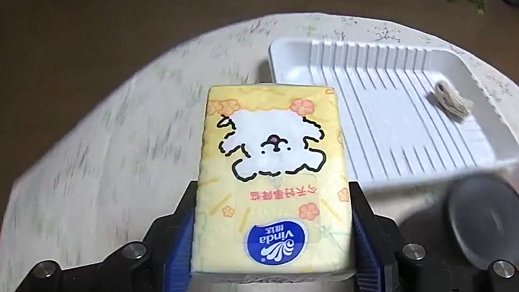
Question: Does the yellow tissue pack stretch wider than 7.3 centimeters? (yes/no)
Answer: no

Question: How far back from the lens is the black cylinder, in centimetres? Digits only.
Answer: 12.5

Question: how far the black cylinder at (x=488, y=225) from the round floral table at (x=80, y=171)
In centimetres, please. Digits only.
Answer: 30.4

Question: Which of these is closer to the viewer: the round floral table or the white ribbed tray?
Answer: round floral table

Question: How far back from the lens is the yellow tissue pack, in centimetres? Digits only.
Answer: 10.3

